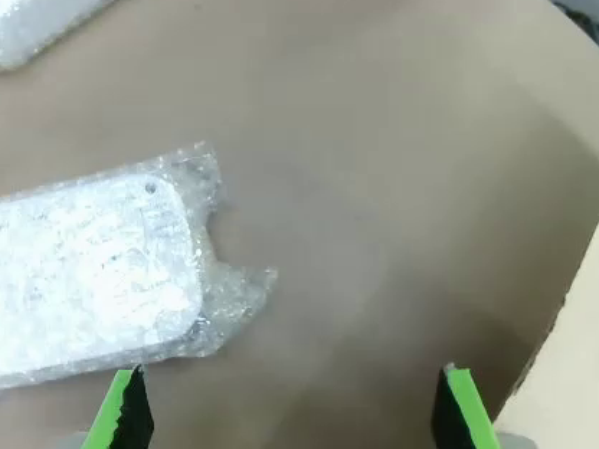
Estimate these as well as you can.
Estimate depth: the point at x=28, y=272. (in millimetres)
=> Somewhere near 184 millimetres.
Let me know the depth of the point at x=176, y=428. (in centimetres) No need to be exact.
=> It's 23 centimetres away.
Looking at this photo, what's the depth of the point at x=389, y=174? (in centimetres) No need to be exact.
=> The depth is 27 centimetres.
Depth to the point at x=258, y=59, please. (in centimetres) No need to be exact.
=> About 27 centimetres from the camera.
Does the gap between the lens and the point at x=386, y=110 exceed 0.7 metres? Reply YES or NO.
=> NO
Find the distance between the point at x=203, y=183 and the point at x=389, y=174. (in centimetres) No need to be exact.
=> That's roughly 10 centimetres.
